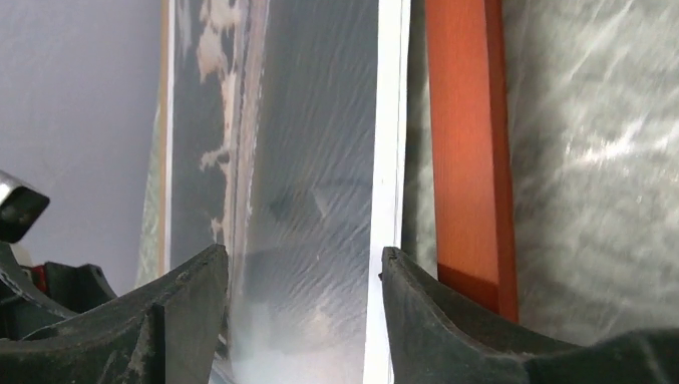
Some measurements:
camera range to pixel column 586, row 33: 11.6 cm
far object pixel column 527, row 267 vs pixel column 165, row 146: pixel column 165, row 146
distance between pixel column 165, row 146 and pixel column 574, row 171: 37.4 cm
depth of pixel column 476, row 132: 12.1 cm
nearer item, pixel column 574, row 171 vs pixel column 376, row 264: pixel column 574, row 171
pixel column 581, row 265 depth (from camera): 11.5 cm
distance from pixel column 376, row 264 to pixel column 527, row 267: 6.1 cm
